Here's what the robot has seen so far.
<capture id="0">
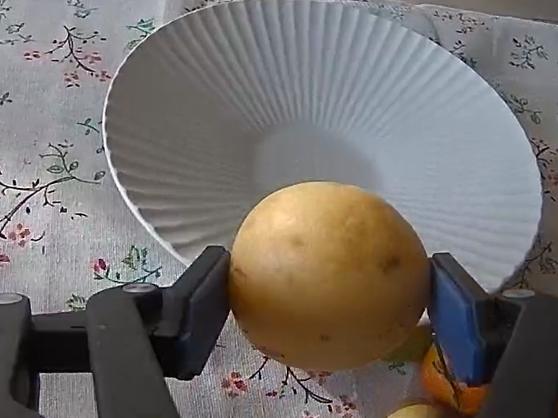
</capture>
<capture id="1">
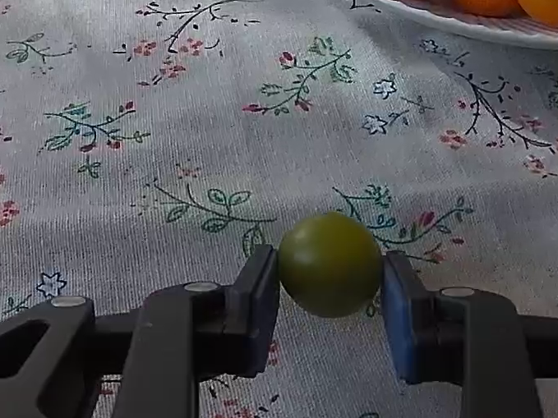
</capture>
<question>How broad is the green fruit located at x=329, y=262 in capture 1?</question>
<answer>approximately 0.02 meters</answer>
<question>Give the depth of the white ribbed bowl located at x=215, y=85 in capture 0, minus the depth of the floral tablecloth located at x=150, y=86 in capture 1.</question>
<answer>0.07 meters</answer>
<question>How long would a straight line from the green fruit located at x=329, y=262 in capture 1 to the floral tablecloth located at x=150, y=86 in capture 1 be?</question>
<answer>approximately 0.09 meters</answer>
